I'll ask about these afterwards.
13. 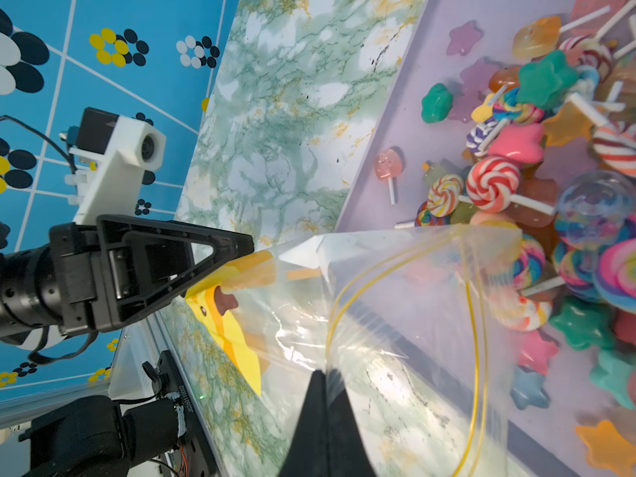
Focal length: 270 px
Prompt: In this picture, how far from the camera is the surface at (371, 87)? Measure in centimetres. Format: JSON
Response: {"result_cm": 23.8}

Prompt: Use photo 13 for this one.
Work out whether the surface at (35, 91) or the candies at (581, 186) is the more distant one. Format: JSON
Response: {"result": "surface at (35, 91)"}

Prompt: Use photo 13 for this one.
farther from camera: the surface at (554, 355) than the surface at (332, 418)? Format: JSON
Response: {"result": true}

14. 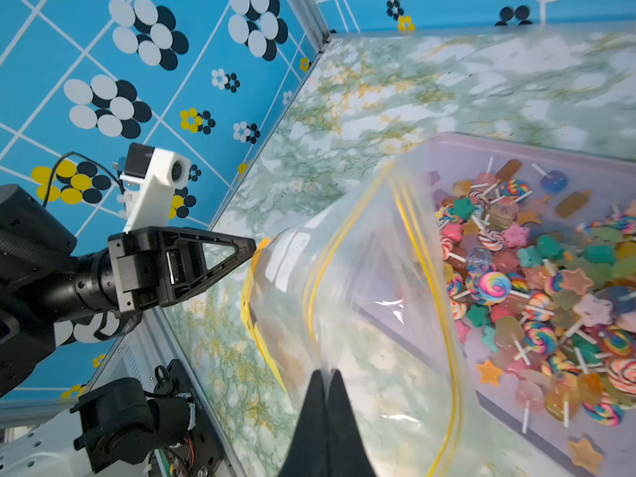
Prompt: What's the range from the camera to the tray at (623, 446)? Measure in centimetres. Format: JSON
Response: {"result_cm": 21.5}

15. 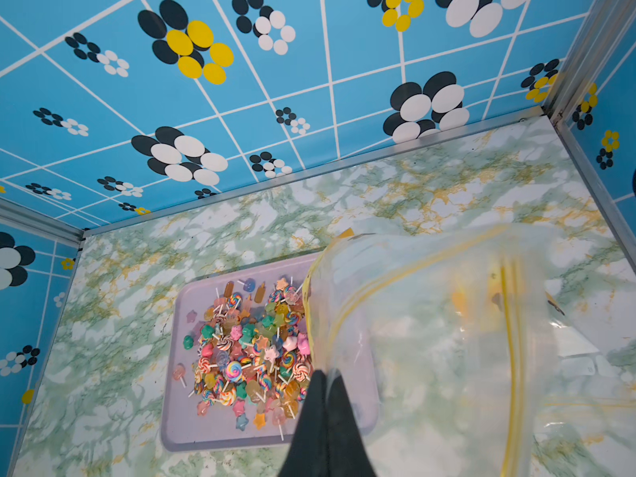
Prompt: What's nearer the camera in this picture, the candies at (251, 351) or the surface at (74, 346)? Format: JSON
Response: {"result": "candies at (251, 351)"}

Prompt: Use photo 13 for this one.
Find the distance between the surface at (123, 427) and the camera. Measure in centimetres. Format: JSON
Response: {"result_cm": 33.6}

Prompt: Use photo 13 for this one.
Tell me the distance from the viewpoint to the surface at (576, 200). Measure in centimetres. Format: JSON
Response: {"result_cm": 11.2}

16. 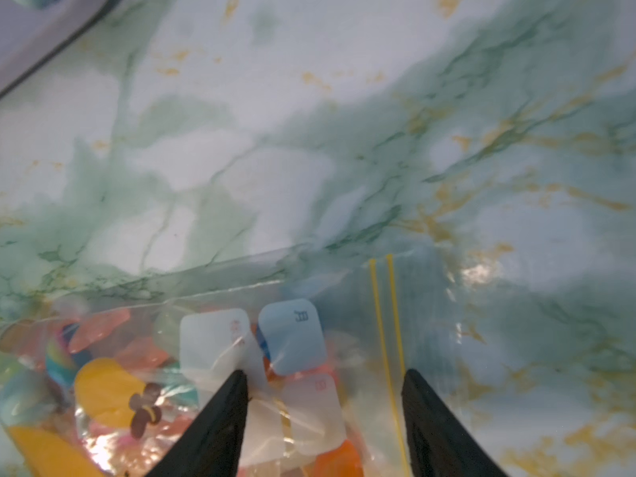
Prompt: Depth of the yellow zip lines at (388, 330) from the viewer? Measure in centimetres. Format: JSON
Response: {"result_cm": 9.6}

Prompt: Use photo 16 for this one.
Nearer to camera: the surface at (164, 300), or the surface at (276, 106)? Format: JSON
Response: {"result": "surface at (276, 106)"}

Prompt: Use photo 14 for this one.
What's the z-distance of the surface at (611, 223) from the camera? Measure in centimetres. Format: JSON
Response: {"result_cm": 25.9}

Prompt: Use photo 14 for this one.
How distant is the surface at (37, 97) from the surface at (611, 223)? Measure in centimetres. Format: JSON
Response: {"result_cm": 75.2}

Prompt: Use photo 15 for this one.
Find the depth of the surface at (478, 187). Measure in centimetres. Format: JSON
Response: {"result_cm": 46.0}

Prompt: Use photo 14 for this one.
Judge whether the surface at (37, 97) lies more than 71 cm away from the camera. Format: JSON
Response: {"result": false}

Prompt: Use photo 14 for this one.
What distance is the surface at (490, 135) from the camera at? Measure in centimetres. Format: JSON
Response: {"result_cm": 36.2}

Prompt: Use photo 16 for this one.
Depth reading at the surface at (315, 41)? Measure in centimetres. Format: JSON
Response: {"result_cm": 7.9}

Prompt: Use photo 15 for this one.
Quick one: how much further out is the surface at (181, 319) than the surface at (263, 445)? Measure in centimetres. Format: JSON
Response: {"result_cm": 12.4}

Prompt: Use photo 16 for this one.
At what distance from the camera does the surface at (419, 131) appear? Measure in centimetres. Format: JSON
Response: {"result_cm": 8.0}

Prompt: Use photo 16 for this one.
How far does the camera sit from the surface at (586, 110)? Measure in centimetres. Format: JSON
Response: {"result_cm": 7.0}

